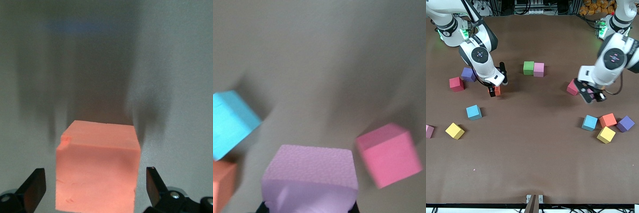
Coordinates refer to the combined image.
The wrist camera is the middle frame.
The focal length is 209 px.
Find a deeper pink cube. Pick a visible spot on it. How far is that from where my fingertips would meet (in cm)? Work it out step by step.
Where the fingertips would meet: pixel (310, 210), depth ≈ 16.4 cm
Deeper pink cube: pixel (388, 155), depth ≈ 26.8 cm
Ahead = object depth - fingertip depth = 26.8 - 16.4 = 10.4 cm
Right of the fingertips ≈ 9.4 cm
Down from the fingertips ≈ -3.1 cm
Distance = sqrt(ahead^2 + right^2 + down^2) = sqrt(10.4^2 + 9.4^2 + (-3.1)^2) = 14.4 cm
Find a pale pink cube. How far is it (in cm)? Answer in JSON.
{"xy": [309, 177], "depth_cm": 13.3}
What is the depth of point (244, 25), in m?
0.278
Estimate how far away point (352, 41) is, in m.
0.288
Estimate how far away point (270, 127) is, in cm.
31.4
